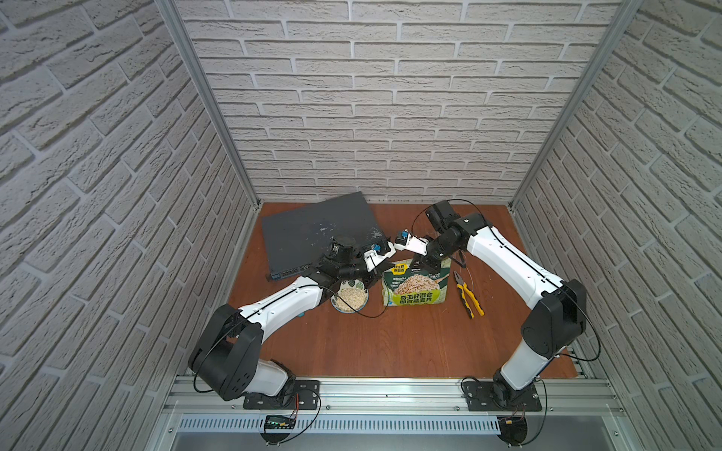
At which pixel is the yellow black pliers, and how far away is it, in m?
(463, 287), 0.954 m
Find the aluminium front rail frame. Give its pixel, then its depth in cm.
(421, 399), 77.1 cm
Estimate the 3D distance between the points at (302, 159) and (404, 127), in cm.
42.0
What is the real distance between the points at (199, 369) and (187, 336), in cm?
49.2
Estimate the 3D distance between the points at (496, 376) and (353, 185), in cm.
86.0
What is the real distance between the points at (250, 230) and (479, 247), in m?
0.954
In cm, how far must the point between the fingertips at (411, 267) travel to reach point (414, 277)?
4.5
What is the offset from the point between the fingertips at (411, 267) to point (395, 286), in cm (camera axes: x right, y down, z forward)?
-4.7, 6.2, 1.5
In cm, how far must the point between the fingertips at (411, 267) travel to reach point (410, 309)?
17.9
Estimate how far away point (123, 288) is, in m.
0.601
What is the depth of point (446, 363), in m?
0.812
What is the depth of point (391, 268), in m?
0.810
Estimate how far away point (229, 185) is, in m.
1.068
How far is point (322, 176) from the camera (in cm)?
116.8
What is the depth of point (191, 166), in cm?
82.5
